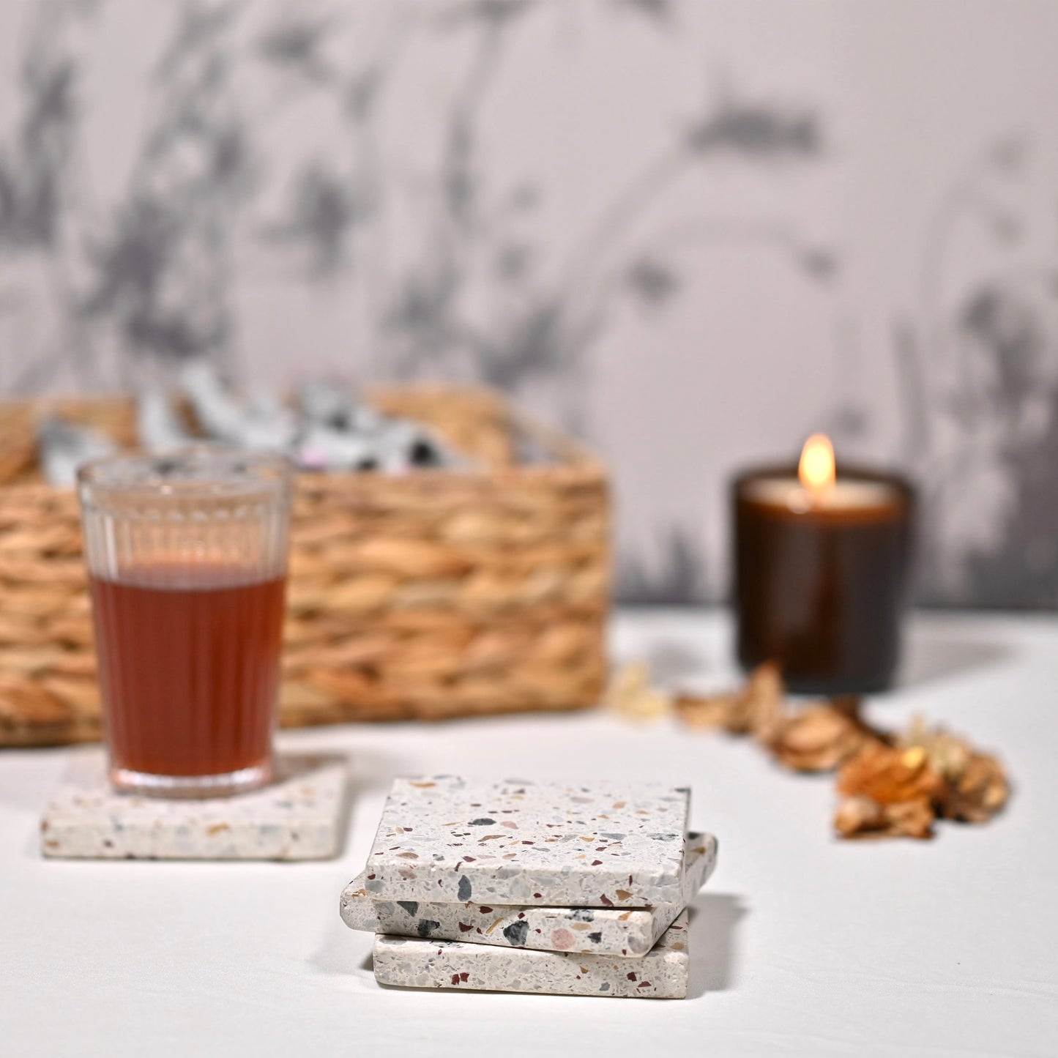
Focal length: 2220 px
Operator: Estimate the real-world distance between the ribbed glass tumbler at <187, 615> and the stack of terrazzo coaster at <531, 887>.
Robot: Around 18.9 cm
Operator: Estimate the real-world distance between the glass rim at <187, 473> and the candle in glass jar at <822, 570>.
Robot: Around 28.9 cm
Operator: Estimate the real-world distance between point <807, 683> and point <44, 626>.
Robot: Around 32.6 cm
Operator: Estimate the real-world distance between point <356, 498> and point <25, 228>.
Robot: Around 30.6 cm
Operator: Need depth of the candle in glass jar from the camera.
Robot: Around 95.2 cm
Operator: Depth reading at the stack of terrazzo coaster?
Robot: Around 66.4 cm
